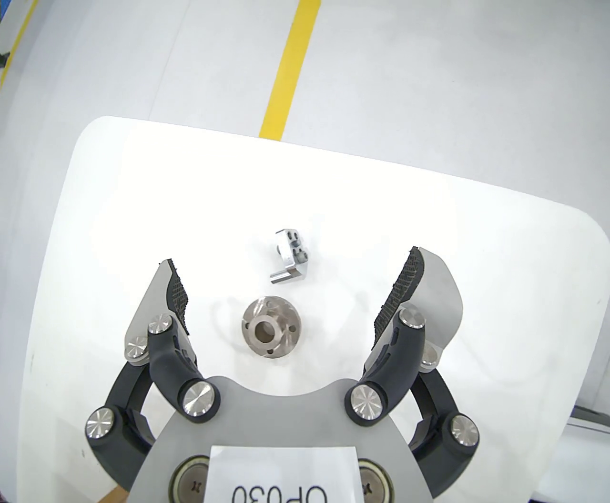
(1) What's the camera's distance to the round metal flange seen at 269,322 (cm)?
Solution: Approx. 19.1 cm.
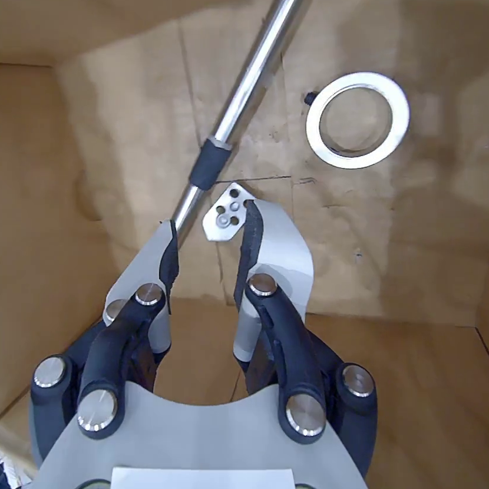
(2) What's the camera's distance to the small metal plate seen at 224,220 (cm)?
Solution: Approx. 20.5 cm.
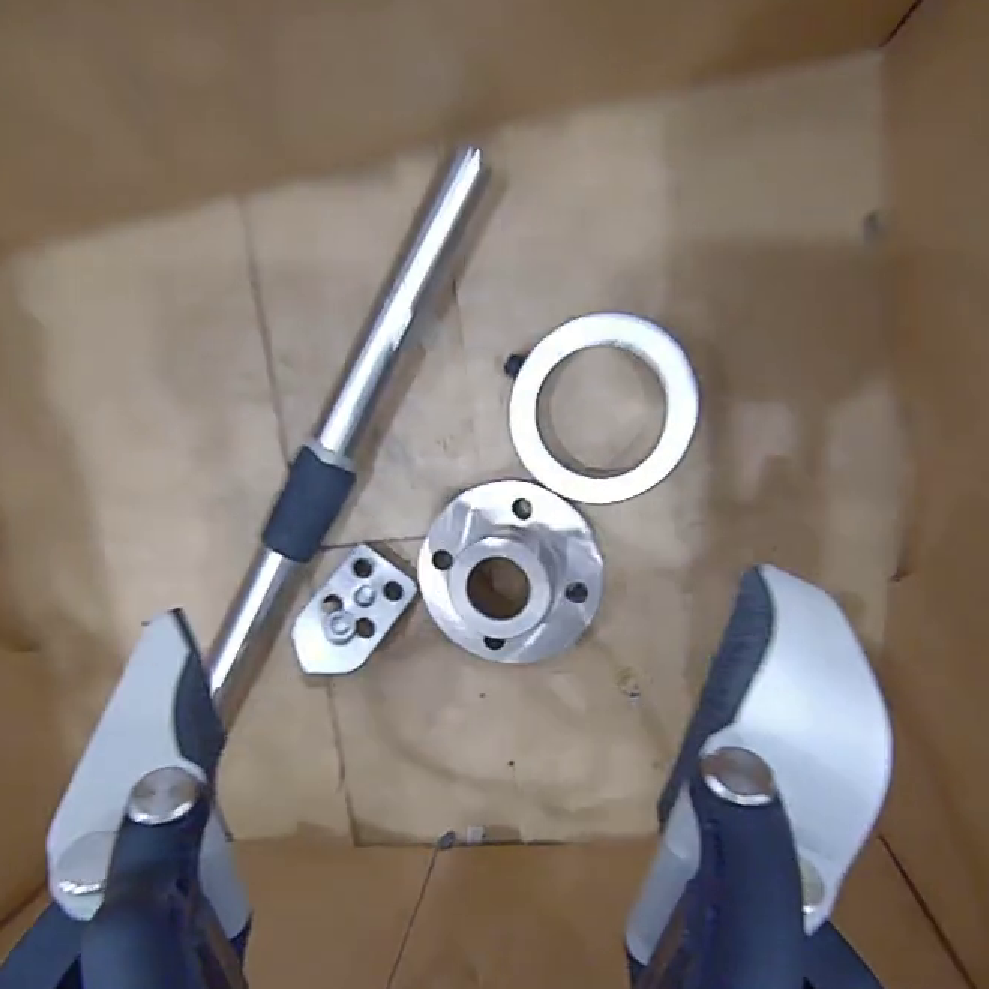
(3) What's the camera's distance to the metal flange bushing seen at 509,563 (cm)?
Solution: Approx. 22.3 cm.
